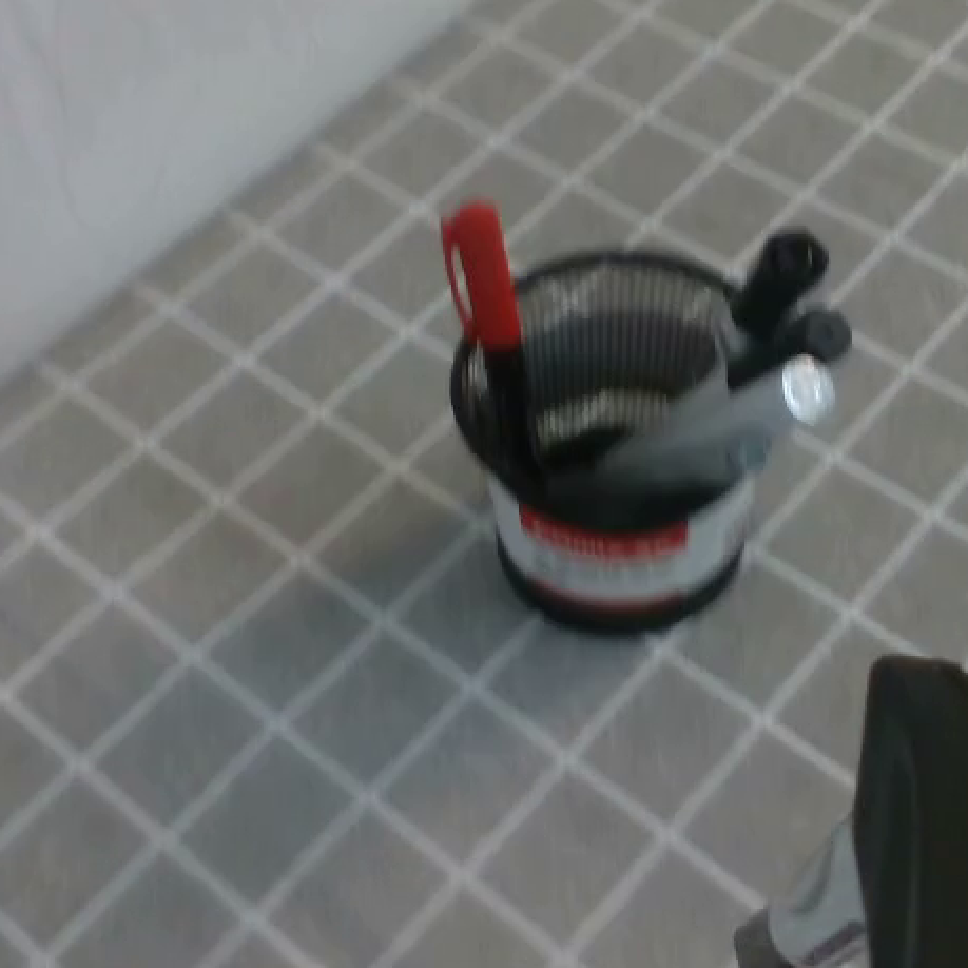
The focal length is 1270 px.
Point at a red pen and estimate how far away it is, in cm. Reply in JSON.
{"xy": [473, 237], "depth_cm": 32.4}
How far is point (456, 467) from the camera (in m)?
0.45
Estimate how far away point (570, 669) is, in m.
0.41
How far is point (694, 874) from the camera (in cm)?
37.2
